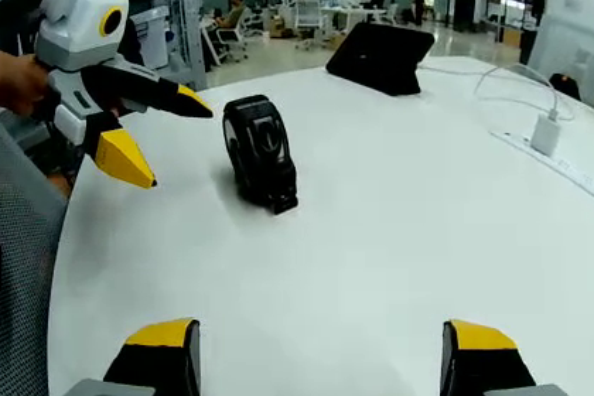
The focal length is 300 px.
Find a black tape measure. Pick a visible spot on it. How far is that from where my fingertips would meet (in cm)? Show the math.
Where the fingertips would meet: pixel (330, 313), depth ≈ 12.5 cm
Black tape measure: pixel (256, 142), depth ≈ 25.0 cm
Forward = object depth - fingertip depth = 25.0 - 12.5 = 12.5 cm
Right of the fingertips ≈ -5.9 cm
Down from the fingertips ≈ -9.1 cm
Distance = sqrt(forward^2 + right^2 + down^2) = sqrt(12.5^2 + (-5.9)^2 + (-9.1)^2) = 16.5 cm
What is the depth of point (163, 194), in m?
0.290
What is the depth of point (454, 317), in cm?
17.1
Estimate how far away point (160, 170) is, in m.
0.331
